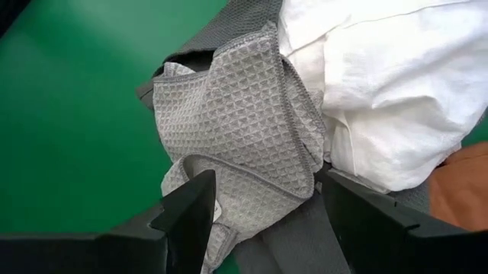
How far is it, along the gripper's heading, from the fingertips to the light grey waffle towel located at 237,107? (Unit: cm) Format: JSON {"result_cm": 8.4}
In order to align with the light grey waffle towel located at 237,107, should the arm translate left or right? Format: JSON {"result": "left"}
